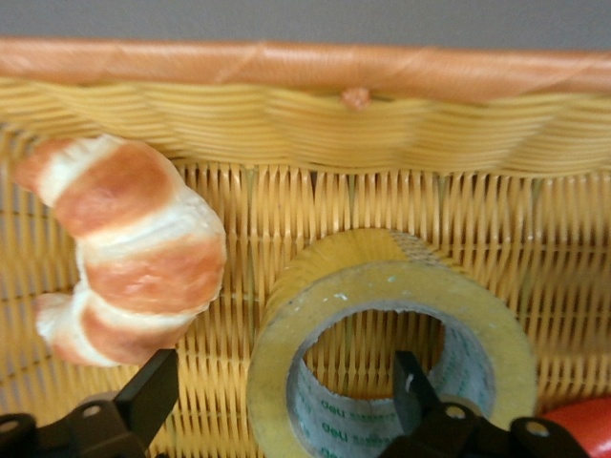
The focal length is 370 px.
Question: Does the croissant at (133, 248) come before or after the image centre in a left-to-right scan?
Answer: Before

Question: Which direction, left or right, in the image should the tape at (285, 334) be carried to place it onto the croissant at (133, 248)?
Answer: Left

